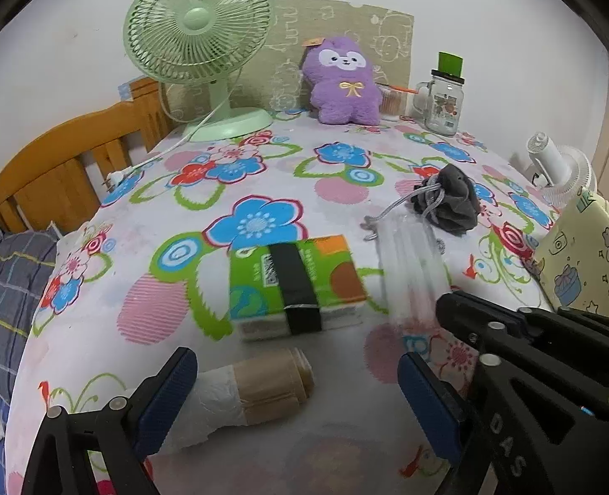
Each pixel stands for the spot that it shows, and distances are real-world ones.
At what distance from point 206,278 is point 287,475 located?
13.6 cm

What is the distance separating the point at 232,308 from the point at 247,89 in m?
0.548

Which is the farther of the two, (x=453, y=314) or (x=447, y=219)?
(x=447, y=219)

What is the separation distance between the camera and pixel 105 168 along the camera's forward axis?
0.508m

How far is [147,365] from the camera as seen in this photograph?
12.1cm

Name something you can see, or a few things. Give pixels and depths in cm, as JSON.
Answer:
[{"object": "beige roll", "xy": [260, 389], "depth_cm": 10.5}]

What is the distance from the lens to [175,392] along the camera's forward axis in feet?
0.253

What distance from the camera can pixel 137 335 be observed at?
0.444ft

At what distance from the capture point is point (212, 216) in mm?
226

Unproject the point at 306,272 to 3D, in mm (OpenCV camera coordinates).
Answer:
(1, 14, 143)

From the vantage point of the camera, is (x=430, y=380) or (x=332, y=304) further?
(x=332, y=304)

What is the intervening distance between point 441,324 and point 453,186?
122mm

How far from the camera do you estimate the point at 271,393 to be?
105mm

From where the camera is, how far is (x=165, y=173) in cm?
30.7

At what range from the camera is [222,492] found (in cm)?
7.4

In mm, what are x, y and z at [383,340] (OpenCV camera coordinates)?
(46, 53, 138)

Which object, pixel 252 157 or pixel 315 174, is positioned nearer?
pixel 315 174

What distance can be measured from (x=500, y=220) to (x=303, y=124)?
36.2 centimetres
